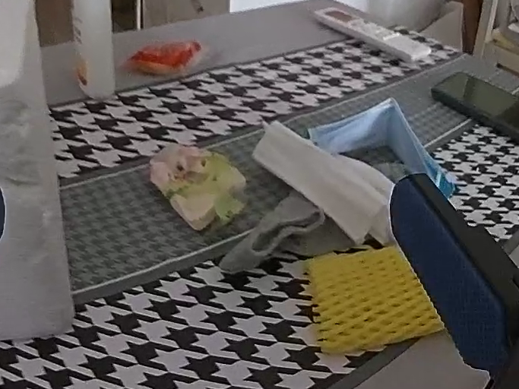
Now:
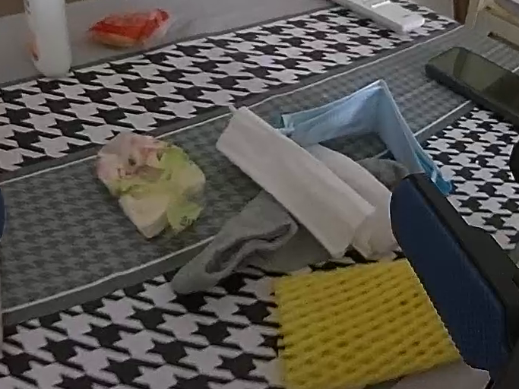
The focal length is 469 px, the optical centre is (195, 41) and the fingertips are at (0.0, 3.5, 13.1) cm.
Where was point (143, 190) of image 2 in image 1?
[192, 190]
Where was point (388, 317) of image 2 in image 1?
[403, 288]
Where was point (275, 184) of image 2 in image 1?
[304, 184]
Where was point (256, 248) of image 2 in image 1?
[292, 233]
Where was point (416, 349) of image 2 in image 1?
[429, 314]
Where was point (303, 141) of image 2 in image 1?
[327, 150]
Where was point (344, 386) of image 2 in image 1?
[369, 344]
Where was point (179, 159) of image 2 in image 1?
[222, 164]
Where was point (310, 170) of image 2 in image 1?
[334, 171]
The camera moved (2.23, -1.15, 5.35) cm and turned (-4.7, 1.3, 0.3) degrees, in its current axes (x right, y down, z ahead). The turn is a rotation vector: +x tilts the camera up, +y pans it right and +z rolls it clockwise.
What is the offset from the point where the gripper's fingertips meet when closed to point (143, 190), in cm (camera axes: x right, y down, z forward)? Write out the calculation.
Same point in image 1: (192, 190)
Lens distortion: small
Corrected for the turn = (192, 190) rotated by (4.7, -1.3, -0.3) degrees = (182, 149)
Disparity in y = 149 − 190 = -41 px
Pixels from centre = 149 − 41 = 108 px
Depth = (focal length × move down − pixels from centre × move ahead) ÷ disparity = (469 × (-1.15) − 108 × 5.35) ÷ (-41) = (-539.35 − 577.8) ÷ (-41) = -1117.15 ÷ (-41) = 27.2 cm
Right of the camera ≈ -3.2 cm
Down from the camera ≈ 9.0 cm
Offset = (right, down, depth) − fingertips = (-3.2, 9.0, 27.2) − (0.0, 3.5, 13.1) = (-3.2, 5.5, 14.1) cm
Between the fingers? no
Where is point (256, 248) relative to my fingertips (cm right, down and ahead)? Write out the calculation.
Same point in image 1: (292, 233)
Lens distortion: noticeable, but triangulation still works here
Corrected for the turn = (292, 233) rotated by (4.7, -1.3, -0.3) degrees = (279, 188)
Disparity in y = 188 − 248 = -60 px
Pixels from centre = 188 − 41 = 147 px
Depth = (focal length × move down − pixels from centre × move ahead) ÷ disparity = (469 × (-1.15) − 147 × 5.35) ÷ (-60) = (-539.35 − 786.45) ÷ (-60) = -1325.8 ÷ (-60) = 22.1 cm
Right of the camera ≈ 3.1 cm
Down from the camera ≈ 10.5 cm
Offset = (right, down, depth) − fingertips = (3.1, 10.5, 22.1) − (0.0, 3.5, 13.1) = (3.1, 7.0, 9.0) cm
Between the fingers? no
